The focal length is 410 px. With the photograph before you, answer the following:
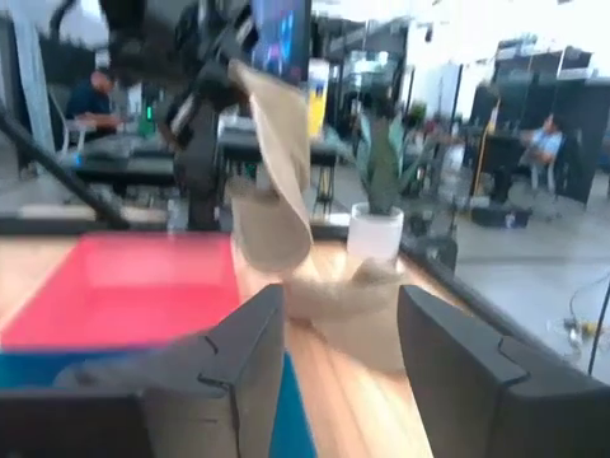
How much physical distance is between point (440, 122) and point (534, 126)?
106.6cm

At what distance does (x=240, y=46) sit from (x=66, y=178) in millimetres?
439

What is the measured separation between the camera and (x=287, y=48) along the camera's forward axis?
42.39 inches

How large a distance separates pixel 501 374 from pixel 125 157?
1.147 m

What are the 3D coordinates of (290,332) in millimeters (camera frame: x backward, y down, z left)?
(-483, 121, 17)

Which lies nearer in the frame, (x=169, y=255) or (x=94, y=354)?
(x=94, y=354)

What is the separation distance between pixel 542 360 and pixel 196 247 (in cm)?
54.1

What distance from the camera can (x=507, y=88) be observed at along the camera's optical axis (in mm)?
4758

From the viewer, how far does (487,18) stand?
462.5 cm

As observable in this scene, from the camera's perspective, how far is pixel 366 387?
1.307 feet

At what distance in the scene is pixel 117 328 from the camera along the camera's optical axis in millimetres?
459

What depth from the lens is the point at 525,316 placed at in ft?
8.397

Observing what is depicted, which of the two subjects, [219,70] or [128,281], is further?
[128,281]

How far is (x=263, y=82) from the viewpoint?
1.379 feet

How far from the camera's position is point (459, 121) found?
4956 millimetres

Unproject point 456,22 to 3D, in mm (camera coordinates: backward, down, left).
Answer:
(-4704, -2371, -1746)

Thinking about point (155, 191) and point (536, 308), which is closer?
point (155, 191)

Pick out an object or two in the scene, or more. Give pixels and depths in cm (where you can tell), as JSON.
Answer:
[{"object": "tan hat", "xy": [282, 178]}, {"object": "potted plant", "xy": [380, 202], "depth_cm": 72.2}]
